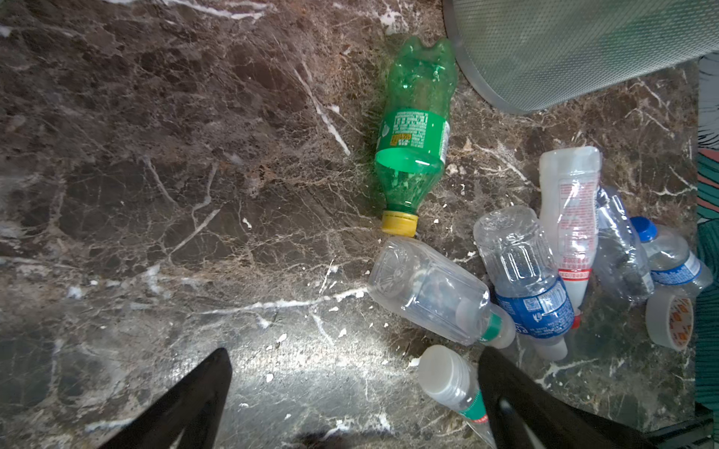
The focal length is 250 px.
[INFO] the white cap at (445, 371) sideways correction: 0.08 m to the right
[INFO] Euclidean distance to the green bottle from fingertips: 0.16 m
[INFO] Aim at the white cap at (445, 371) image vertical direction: Down
